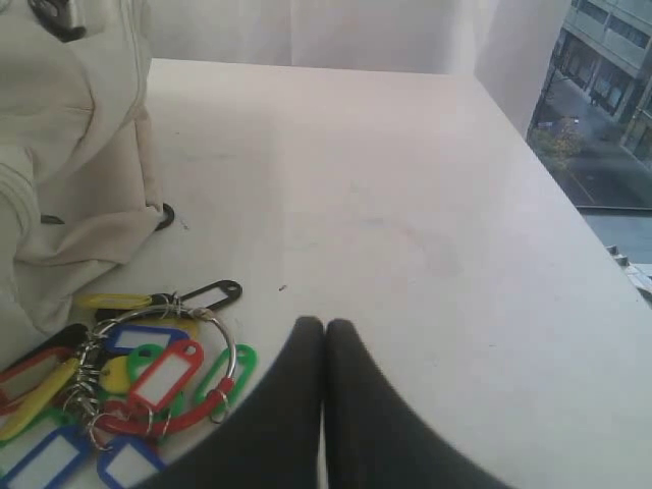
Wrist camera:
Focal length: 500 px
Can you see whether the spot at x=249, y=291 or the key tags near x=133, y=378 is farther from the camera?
The spot at x=249, y=291
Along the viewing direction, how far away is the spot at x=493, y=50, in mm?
About 737 millimeters
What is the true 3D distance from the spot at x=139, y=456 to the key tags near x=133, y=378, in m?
About 0.045 meters
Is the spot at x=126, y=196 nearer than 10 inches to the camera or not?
No
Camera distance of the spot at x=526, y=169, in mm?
About 507 millimeters
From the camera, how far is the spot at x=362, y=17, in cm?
About 72.9 centimeters
